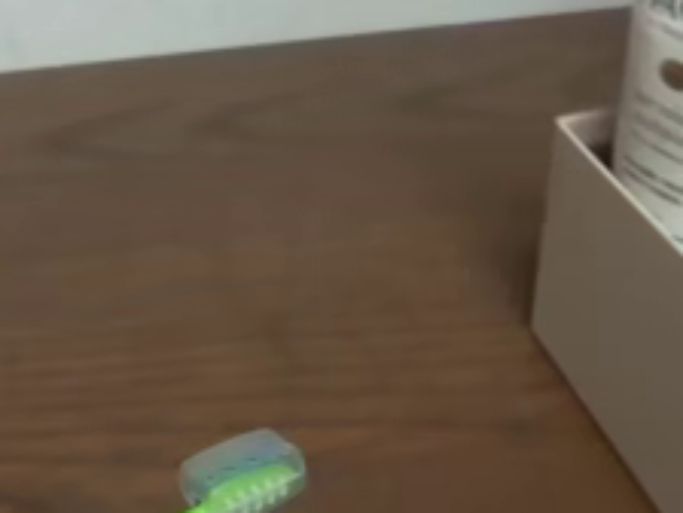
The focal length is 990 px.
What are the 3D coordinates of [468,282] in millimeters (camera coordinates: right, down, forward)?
(51, 10, 416)

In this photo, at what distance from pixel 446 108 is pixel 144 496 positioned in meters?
0.297

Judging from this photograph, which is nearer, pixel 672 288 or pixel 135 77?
pixel 672 288

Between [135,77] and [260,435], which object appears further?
[135,77]

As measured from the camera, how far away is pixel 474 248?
437mm

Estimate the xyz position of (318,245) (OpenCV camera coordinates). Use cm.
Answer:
(-1.1, -0.5, 43.7)

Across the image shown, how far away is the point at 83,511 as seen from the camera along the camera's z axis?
0.317 meters

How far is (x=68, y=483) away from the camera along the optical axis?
0.326m

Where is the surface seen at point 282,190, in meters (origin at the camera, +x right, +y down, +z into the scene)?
(-0.030, -0.032, 0.476)

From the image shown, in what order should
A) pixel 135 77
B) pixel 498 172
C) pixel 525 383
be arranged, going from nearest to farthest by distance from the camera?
pixel 525 383 → pixel 498 172 → pixel 135 77

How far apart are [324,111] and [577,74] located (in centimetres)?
15.2

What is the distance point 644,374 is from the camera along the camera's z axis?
0.304 m

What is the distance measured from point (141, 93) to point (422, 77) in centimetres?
16.3

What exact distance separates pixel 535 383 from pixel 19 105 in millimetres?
341

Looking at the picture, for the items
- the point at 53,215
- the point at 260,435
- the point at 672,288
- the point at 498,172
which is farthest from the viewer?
the point at 498,172

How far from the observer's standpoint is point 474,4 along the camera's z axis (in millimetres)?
630

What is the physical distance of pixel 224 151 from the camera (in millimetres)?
507

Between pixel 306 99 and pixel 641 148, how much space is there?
0.284 metres

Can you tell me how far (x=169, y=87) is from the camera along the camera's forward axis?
1.867ft

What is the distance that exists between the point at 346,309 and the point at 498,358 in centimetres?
6.3

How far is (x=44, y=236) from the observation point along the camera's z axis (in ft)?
1.457

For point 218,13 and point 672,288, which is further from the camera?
point 218,13

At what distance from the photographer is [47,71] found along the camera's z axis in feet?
1.925
